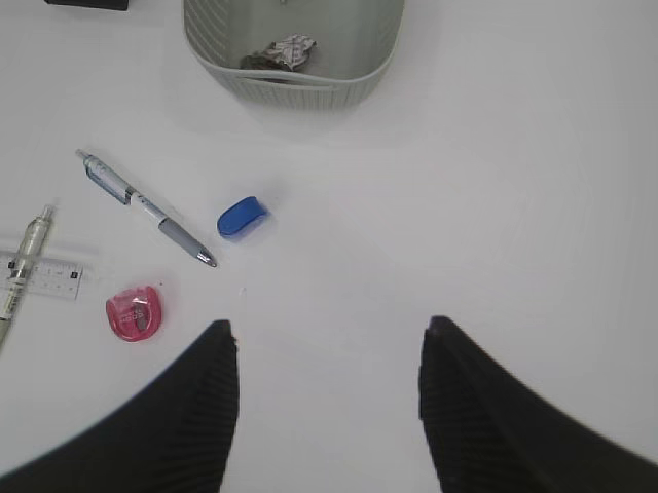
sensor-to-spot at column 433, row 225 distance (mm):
422
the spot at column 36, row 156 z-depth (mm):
426
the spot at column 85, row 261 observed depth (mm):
414
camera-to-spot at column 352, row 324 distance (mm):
411
